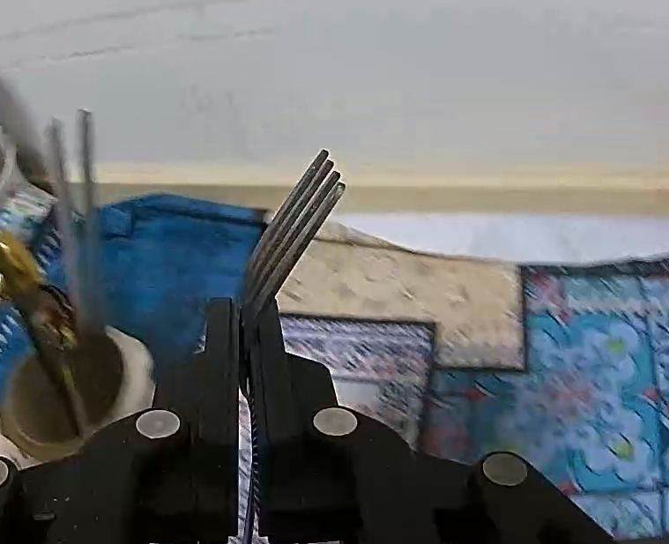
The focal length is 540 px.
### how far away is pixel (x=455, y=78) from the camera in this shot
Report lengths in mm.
Depth: 359 mm.

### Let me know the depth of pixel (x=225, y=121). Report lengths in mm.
It's roughly 423 mm from the lens.

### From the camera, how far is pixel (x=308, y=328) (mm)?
Around 402 mm.

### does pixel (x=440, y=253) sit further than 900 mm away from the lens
no

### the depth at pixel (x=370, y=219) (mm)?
440 mm.

